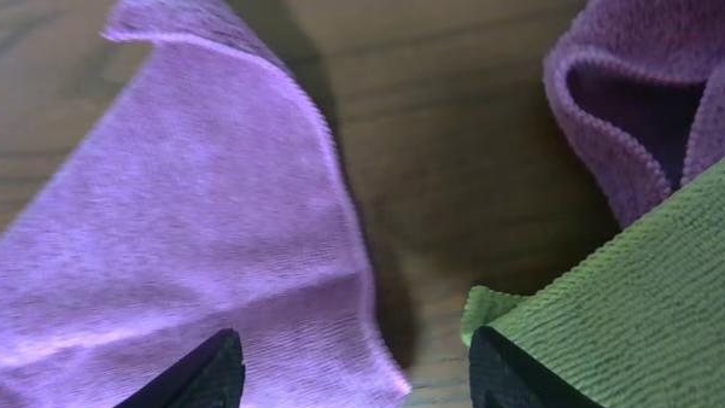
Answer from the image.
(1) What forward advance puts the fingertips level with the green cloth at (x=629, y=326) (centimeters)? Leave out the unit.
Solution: 0.8
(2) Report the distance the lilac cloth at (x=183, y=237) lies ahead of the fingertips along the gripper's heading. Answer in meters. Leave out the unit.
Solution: 0.079
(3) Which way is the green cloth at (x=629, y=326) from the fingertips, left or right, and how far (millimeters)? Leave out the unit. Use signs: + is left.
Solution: -72
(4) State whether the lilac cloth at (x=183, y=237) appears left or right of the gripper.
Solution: left
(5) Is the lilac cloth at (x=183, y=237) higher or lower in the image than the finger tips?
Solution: higher
